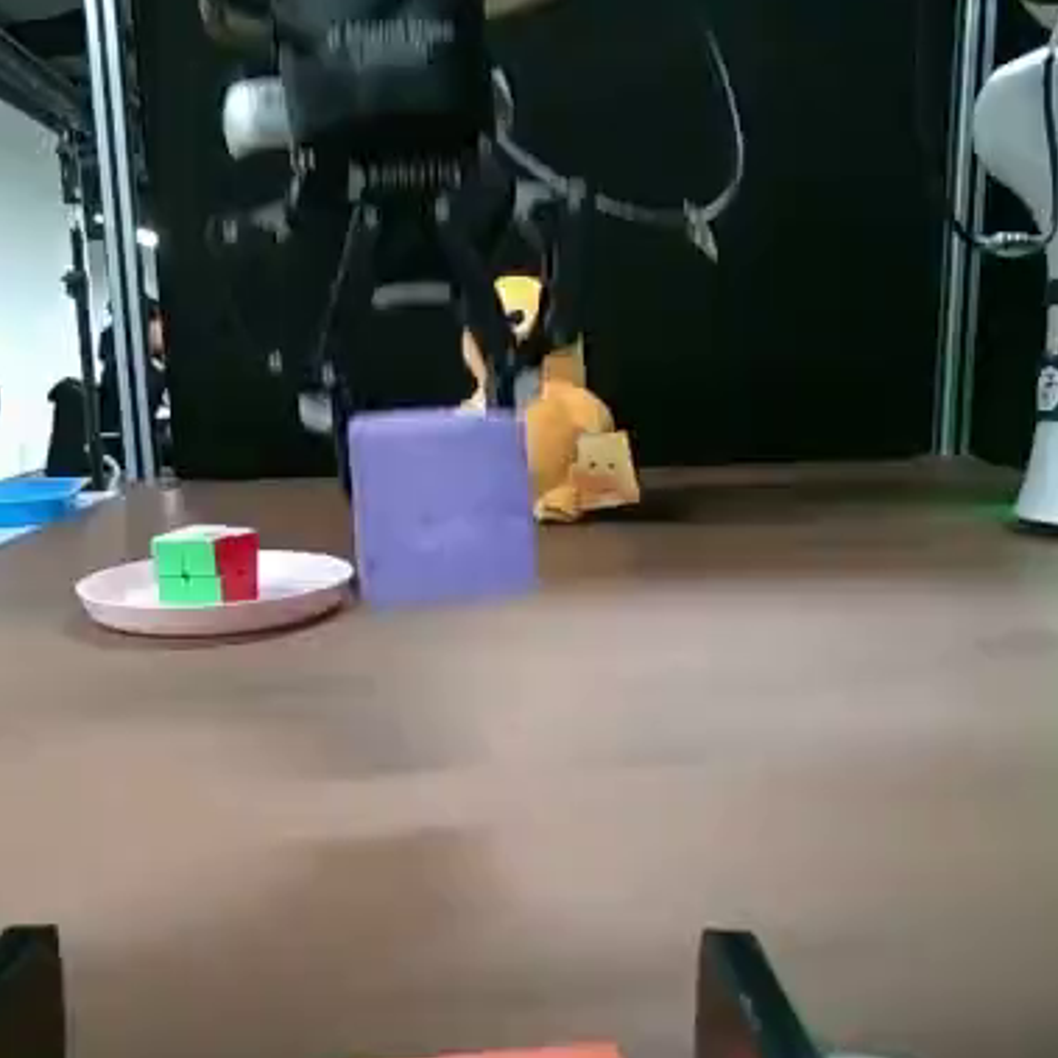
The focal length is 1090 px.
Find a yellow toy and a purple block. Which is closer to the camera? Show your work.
Yellow toy: at (584, 467), depth: about 103.1 cm
Purple block: at (442, 487), depth: about 34.4 cm
Comparison: 34.4 < 103.1
Closer to the camera: purple block
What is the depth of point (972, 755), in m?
0.429
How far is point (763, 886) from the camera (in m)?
0.332
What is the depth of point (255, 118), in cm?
42.7
